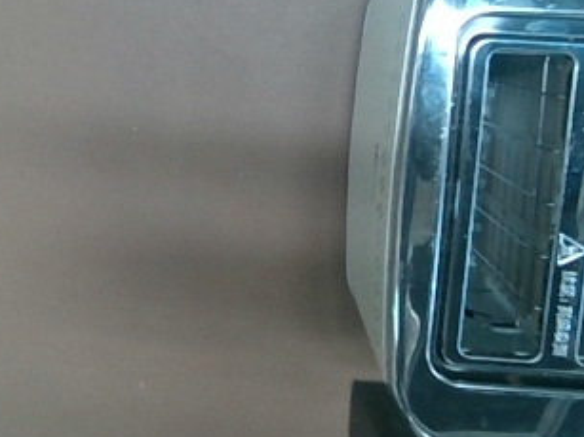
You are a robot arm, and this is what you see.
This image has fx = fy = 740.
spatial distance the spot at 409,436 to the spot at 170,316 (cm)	42
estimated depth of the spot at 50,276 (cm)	53
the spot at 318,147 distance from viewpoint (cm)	51
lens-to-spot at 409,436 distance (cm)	13
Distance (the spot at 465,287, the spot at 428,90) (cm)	9
